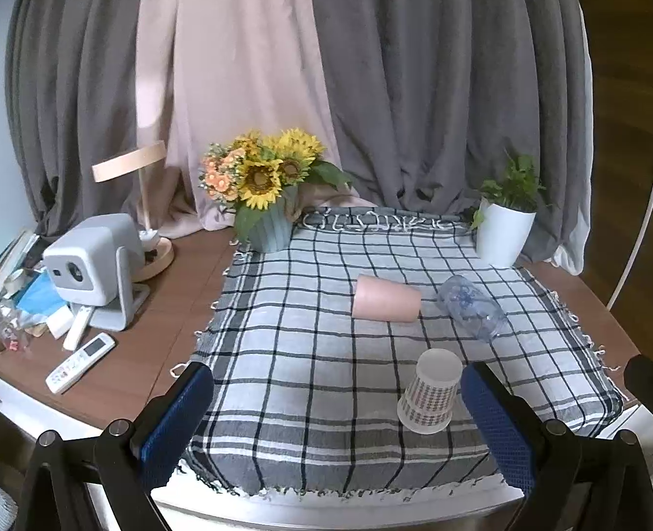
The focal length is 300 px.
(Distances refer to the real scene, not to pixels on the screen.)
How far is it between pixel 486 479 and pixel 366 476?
8.72 inches

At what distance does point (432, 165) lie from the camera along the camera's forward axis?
69.0 centimetres

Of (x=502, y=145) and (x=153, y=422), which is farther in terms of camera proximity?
(x=502, y=145)

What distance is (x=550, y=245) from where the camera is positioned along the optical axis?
0.63 metres

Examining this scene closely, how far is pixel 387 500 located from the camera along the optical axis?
392 mm

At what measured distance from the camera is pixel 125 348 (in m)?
0.43

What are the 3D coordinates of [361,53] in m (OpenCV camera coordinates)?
(0.072, -0.474, 0.544)

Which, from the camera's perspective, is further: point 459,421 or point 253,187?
point 253,187

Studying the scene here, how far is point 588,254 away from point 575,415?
504 millimetres

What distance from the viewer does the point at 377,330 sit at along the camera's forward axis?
476mm

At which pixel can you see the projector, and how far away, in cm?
(95,260), 37.9 cm

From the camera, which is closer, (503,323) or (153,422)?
(153,422)

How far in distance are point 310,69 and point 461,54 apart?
35.6 centimetres

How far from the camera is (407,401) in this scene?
32.1cm

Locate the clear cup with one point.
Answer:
(471, 306)

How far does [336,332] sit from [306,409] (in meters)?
0.15

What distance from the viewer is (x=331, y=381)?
38.9 centimetres

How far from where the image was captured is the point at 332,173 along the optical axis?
0.68 meters

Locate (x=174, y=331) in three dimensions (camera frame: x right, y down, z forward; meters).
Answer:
(-0.270, 0.113, 0.474)
